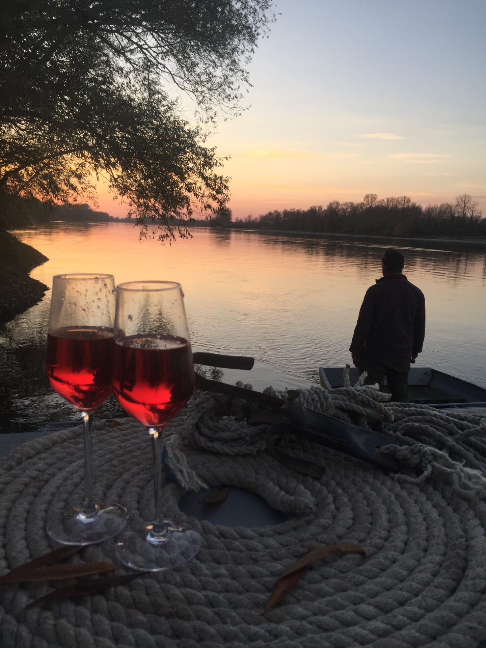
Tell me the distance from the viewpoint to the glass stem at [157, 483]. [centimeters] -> Around 47.1cm
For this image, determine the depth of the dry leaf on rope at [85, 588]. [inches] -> Around 16.2in
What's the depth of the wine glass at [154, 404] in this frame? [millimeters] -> Around 471mm
